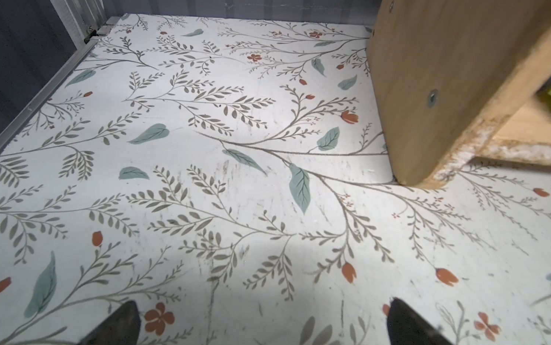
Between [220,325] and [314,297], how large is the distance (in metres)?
0.053

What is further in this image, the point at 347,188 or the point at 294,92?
the point at 294,92

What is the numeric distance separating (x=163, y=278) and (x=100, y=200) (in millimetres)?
74

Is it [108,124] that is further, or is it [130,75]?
[130,75]

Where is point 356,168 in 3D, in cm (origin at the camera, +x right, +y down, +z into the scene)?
(6.2, -0.3, 19.6)

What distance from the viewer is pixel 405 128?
181 mm

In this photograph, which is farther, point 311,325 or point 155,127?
point 155,127

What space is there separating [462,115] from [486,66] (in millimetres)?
21

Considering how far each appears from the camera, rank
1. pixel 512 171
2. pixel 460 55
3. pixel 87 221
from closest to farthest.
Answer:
pixel 460 55
pixel 87 221
pixel 512 171

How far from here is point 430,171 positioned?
0.148 metres

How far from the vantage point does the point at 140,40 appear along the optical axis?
29.2cm

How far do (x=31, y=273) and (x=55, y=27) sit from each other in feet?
1.107

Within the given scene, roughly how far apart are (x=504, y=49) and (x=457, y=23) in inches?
1.48

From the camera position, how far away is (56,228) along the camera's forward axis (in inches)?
6.04

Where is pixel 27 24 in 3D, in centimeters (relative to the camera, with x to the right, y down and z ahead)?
(-29.9, -16.7, 28.5)

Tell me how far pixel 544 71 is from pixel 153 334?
0.652 feet

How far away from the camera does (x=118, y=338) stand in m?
0.078

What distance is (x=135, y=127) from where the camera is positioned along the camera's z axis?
0.208 meters

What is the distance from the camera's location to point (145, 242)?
15.2 cm

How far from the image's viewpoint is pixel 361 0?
358 mm

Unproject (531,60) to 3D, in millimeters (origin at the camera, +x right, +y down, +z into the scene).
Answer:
(92, -38, 95)

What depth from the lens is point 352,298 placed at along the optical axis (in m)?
0.142

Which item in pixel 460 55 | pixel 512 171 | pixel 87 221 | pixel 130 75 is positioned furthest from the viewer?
pixel 130 75
